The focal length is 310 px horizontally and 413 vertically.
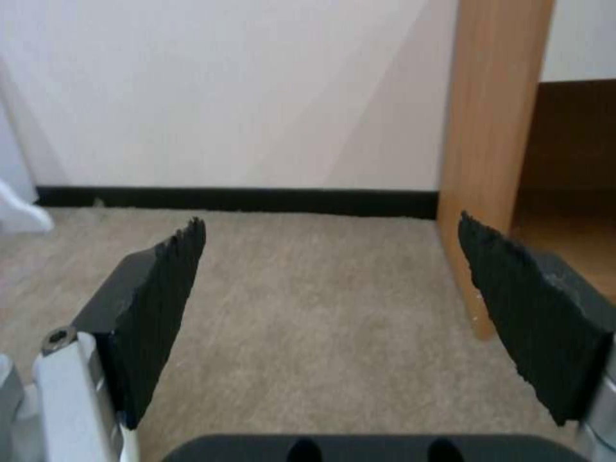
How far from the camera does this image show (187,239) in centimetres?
11.0

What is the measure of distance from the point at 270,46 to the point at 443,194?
1.470 ft

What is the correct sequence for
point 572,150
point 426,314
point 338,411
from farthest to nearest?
1. point 572,150
2. point 426,314
3. point 338,411

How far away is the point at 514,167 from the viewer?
37.7cm

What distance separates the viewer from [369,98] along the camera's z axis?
27.06 inches

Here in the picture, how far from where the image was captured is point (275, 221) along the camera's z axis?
0.784 metres

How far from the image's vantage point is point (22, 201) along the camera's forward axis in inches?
34.51

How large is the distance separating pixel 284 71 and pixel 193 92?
0.228 m

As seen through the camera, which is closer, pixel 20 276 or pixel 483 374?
pixel 483 374

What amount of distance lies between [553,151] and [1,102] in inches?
53.14

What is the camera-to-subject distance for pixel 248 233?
2.454 feet

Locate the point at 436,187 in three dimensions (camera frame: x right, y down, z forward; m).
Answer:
(0.298, -0.080, 0.739)

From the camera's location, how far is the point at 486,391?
0.411 meters

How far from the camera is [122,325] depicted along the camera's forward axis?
0.075 metres

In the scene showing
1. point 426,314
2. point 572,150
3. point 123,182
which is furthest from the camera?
point 123,182

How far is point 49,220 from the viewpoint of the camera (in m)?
0.822

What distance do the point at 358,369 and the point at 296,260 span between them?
251mm

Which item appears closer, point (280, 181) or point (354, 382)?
point (354, 382)

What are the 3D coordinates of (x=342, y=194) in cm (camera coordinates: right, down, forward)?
(8.3, -7.1, 77.7)

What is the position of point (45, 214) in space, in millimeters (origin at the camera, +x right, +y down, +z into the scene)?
(-700, -36, 824)

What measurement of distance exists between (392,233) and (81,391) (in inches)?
27.47

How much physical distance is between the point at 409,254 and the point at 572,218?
294 millimetres
